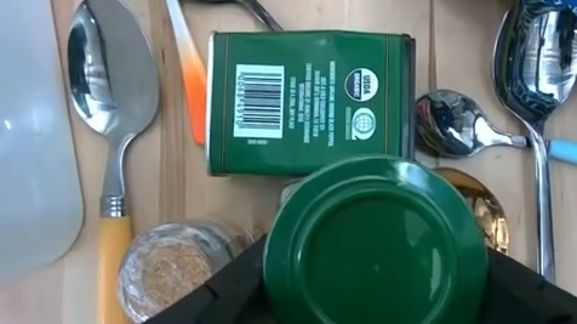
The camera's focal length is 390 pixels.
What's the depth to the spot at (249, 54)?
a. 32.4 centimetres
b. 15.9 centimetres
b.
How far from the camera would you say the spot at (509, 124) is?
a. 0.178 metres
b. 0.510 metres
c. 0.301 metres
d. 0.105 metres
a.
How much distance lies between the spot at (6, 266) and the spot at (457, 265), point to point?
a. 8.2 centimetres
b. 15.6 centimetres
b.
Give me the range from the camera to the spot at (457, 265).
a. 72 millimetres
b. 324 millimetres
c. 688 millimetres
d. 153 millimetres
a.
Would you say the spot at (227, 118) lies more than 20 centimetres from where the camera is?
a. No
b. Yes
a.
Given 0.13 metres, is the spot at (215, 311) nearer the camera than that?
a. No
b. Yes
b.
